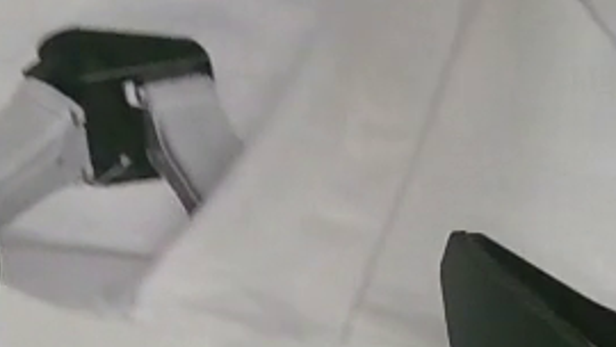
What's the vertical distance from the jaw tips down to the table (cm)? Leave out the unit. 15
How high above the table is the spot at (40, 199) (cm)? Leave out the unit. 0
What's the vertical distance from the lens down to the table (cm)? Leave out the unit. 27
